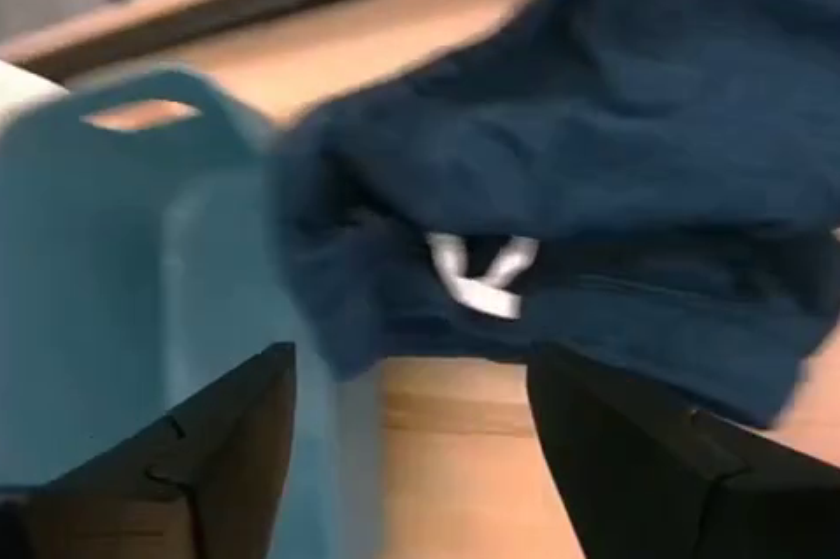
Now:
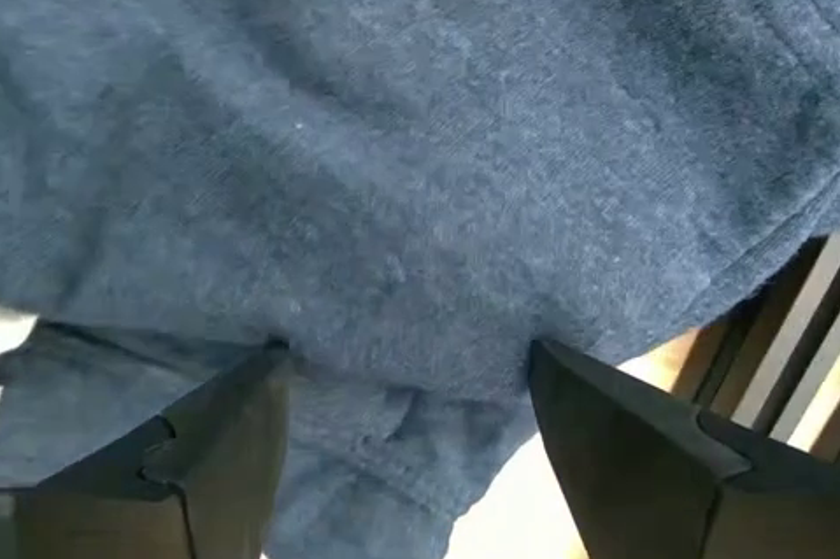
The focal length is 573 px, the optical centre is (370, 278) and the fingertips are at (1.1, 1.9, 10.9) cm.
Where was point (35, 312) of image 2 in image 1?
[537, 238]
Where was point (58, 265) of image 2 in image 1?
[547, 208]
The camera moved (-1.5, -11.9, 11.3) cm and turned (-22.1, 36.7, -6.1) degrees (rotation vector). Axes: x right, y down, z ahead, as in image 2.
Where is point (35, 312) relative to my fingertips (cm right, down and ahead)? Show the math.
Match in image 1: (537, 238)
Lens distortion: small
Without the rotation = (537, 238) rotated by (22.1, -36.7, 6.1) degrees = (167, -15)
Shift in y = -15 - 312 = -327 px
Pixels from centre = -15 - 278 = -293 px
Depth = (focal length * move down - pixels from centre * move ahead) / shift = (573 * (-11.9) - (-293) * 11.3) / (-327) = (-6818.7 - (-3310.9)) / (-327) = -3507.8 / (-327) = 10.7 cm
Right of the camera = (x - centre x) * depth / focal length = (35 - 370) * 10.7 / 573 = -6.3 cm
Down from the camera = (y - centre y) * depth / focal length = (312 - 278) * 10.7 / 573 = 0.6 cm
From the fingertips = (right, down, depth) - fingertips = (-6.3, 0.6, 10.7) - (1.1, 1.9, 10.9) = (-7.4, -1.3, -0.2) cm
Between the fingers? no
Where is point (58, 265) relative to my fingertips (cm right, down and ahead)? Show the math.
Match in image 1: (547, 208)
Lens distortion: small
Without the rotation = (547, 208) rotated by (22.1, -36.7, 6.1) degrees = (182, -49)
Shift in y = -49 - 265 = -314 px
Pixels from centre = -49 - 278 = -327 px
Depth = (focal length * move down - pixels from centre * move ahead) / shift = (573 * (-11.9) - (-327) * 11.3) / (-314) = (-6818.7 - (-3695.1)) / (-314) = -3123.6 / (-314) = 9.9 cm
Right of the camera = (x - centre x) * depth / focal length = (58 - 370) * 9.9 / 573 = -5.4 cm
Down from the camera = (y - centre y) * depth / focal length = (265 - 278) * 9.9 / 573 = -0.2 cm
From the fingertips = (right, down, depth) - fingertips = (-5.4, -0.2, 9.9) - (1.1, 1.9, 10.9) = (-6.5, -2.1, -1.0) cm
Between the fingers? no
